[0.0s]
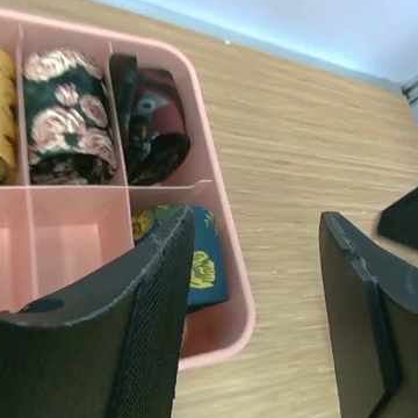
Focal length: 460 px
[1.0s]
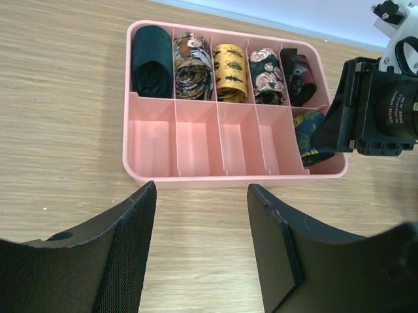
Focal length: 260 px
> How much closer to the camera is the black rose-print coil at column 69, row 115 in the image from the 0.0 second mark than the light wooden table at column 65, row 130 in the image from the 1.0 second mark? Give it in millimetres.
89 mm
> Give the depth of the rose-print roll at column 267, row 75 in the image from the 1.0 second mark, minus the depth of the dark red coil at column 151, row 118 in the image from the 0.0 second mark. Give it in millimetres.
64 mm
